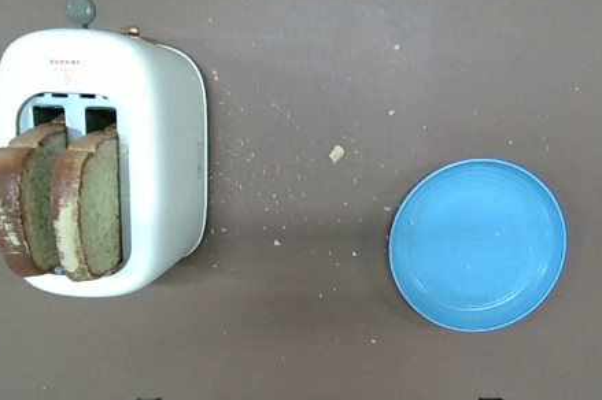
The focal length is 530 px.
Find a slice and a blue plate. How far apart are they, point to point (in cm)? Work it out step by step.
Slice: at (19, 165), depth ≈ 36.8 cm
Blue plate: at (477, 250), depth ≈ 60.9 cm
Difference across the image ≈ 38.2 cm
Depth difference = 60.9 - 36.8 = 24.1 cm
Total distance = √(difference across the image² + depth difference²) = √(38.2² + 24.1²) = 45.2 cm
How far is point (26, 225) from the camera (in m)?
0.37
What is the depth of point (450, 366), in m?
0.64
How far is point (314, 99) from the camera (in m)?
0.58
